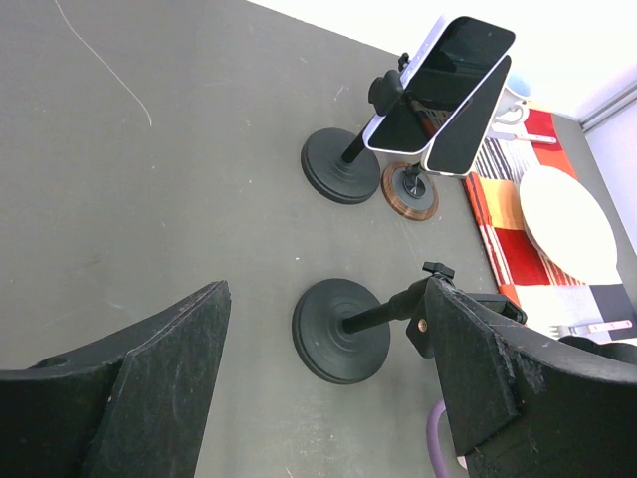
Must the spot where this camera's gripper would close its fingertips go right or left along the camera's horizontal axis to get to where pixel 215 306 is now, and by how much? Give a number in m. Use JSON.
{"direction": "left", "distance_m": 0.037}

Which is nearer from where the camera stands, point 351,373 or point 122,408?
point 122,408

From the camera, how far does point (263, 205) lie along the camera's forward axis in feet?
1.473

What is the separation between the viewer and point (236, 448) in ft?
1.101

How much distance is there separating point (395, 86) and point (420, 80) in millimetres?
21

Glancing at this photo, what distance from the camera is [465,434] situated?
4.15 inches

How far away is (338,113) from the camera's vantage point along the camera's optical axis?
56.6cm

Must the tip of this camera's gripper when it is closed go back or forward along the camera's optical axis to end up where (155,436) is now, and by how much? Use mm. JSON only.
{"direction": "back", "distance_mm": 63}

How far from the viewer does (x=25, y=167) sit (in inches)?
14.19

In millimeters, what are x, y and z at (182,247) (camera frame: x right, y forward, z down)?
(-142, 390, 8)

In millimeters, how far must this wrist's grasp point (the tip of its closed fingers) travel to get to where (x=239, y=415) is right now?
254

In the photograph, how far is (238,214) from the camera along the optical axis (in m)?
0.431

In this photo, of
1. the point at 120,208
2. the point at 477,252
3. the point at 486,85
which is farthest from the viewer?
the point at 477,252

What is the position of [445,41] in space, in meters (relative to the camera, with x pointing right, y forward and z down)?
(0.094, 0.298, -0.153)

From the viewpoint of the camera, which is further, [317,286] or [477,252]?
[477,252]

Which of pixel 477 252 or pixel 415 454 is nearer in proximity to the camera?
pixel 415 454

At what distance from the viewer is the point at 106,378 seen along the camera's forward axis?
0.222 ft

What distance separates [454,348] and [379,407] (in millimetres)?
325

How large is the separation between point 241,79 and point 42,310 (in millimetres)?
359

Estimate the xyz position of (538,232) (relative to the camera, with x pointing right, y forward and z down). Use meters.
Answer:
(0.340, 0.610, -0.011)

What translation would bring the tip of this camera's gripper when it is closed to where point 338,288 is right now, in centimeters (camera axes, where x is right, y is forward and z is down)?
(1.6, 27.8, 3.4)

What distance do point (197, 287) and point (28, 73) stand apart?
287 millimetres

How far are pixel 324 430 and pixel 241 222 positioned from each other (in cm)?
22.9

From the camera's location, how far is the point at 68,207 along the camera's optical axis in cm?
36.1

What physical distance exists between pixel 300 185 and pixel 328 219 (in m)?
0.055

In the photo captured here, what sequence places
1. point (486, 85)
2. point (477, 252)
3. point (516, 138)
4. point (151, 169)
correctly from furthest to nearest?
point (516, 138)
point (477, 252)
point (486, 85)
point (151, 169)

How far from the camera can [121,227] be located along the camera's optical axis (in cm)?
37.4
